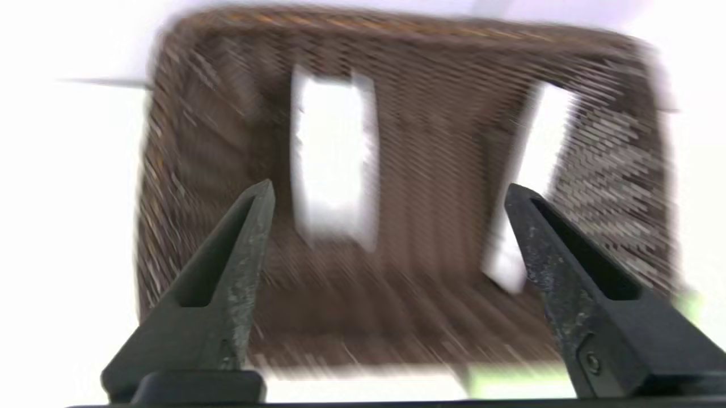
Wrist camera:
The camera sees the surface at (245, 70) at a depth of 25.7 cm.
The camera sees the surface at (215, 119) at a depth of 25.8 cm.
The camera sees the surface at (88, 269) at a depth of 28.2 cm.
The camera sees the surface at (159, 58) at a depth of 20.4 cm.
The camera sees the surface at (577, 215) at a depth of 26.3 cm.
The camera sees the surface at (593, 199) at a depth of 25.2 cm.
